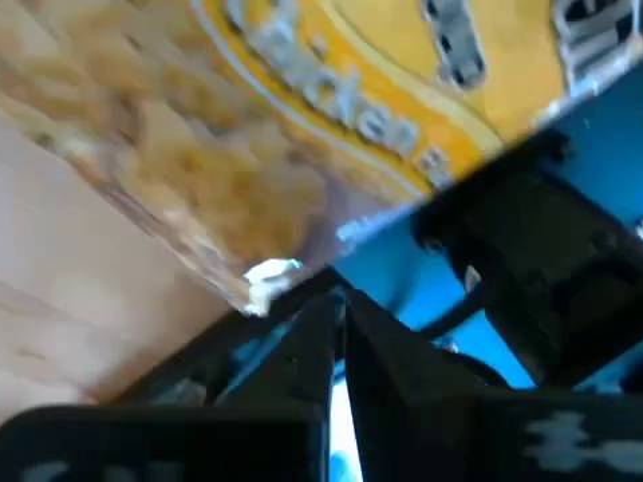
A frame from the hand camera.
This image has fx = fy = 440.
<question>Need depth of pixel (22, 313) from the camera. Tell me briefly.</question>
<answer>Roughly 16.4 centimetres from the viewpoint.</answer>
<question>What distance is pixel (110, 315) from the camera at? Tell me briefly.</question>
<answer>17.7 centimetres from the camera.</answer>
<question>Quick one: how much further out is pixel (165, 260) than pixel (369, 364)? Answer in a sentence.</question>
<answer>I'd say 9.1 centimetres.</answer>
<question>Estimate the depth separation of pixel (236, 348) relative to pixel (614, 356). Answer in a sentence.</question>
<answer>The gap is 6.9 centimetres.</answer>
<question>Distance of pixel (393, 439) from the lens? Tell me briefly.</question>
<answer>Roughly 6.7 centimetres.</answer>
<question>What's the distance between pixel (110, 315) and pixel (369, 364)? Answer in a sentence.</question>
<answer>It's about 13.9 centimetres.</answer>
